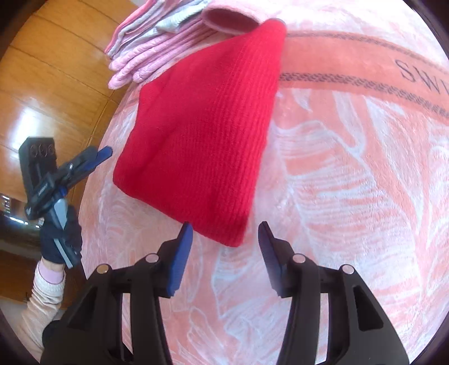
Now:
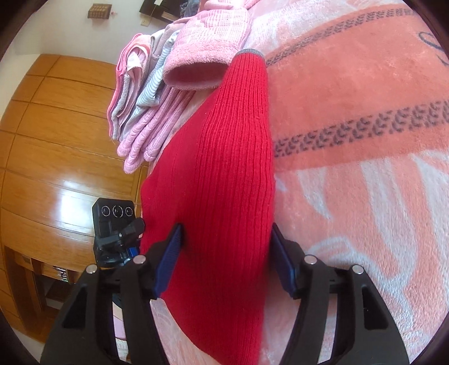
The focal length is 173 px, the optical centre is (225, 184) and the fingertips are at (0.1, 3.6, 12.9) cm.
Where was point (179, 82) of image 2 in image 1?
[210, 21]
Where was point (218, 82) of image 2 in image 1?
[241, 33]
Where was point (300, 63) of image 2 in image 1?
[310, 43]
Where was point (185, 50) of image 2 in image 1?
[234, 2]
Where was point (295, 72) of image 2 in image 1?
[305, 46]
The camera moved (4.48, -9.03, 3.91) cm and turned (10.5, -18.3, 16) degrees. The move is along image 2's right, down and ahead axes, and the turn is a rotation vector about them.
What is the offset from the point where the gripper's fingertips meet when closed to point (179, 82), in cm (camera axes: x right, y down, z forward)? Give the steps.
Same point in image 1: (210, 21)
Lens distortion: too large to triangulate
Depth by eye: about 24.0 cm
Right of the camera: about -7.6 cm
Down from the camera: about -16.6 cm
From the fingertips = (right, down, depth) - fingertips = (-7.6, -16.6, 24.0) - (0.1, 3.6, 12.9) = (-7.7, -20.2, 11.1) cm
Is that point where the fingertips would close? no
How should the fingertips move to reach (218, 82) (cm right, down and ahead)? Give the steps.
Same point in image 1: (241, 33)
Lens distortion: too large to triangulate
Depth by eye: about 22.9 cm
Right of the camera: about -1.0 cm
Down from the camera: about -15.4 cm
From the fingertips = (right, down, depth) - fingertips = (-1.0, -15.4, 22.9) - (0.1, 3.6, 12.9) = (-1.1, -19.0, 10.0) cm
Is that point where the fingertips would close? no
